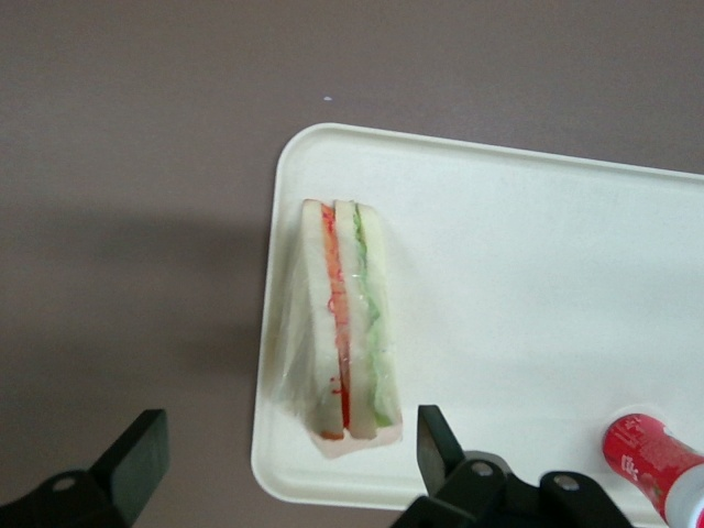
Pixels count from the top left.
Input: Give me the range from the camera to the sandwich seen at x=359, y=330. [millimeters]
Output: Roughly 230 mm.
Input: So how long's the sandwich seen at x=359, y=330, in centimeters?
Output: Looks like 18.4 cm.
